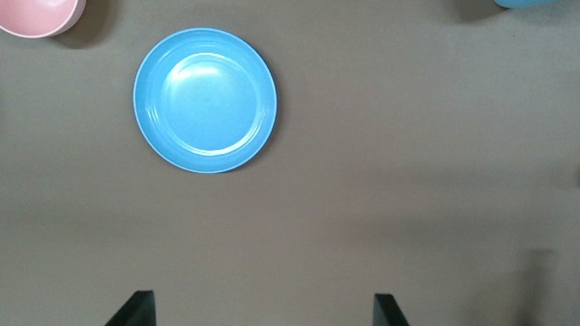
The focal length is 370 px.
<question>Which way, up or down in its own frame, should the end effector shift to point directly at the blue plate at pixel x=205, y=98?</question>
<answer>Move the gripper up.</answer>
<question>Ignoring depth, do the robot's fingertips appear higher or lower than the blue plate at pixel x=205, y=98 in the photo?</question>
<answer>In the photo, the robot's fingertips appear lower than the blue plate at pixel x=205, y=98.</answer>
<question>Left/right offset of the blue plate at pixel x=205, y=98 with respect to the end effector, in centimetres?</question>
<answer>Close to 11.0 cm to the left.</answer>
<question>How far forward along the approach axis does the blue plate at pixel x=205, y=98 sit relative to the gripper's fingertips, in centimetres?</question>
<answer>Still 38.6 cm.</answer>
